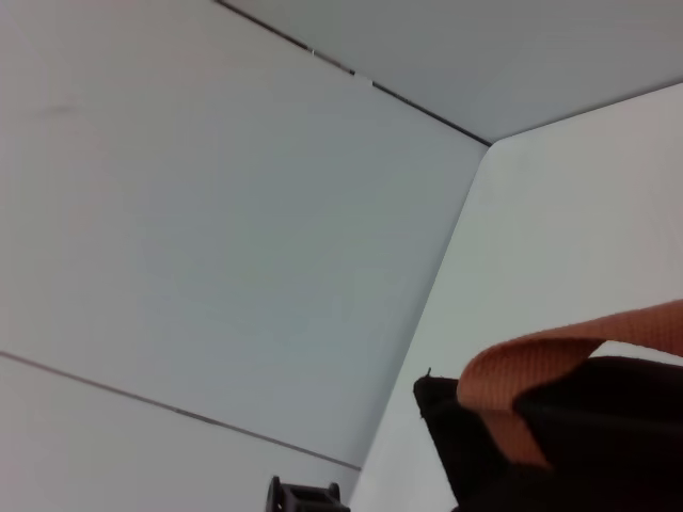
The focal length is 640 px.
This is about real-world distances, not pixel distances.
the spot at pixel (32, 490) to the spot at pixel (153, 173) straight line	32.1cm
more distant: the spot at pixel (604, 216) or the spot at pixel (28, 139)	the spot at pixel (28, 139)
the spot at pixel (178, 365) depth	65.4cm
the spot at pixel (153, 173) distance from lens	64.2cm
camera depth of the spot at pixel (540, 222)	58.9cm
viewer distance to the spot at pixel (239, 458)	67.7cm
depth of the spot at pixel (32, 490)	61.3cm
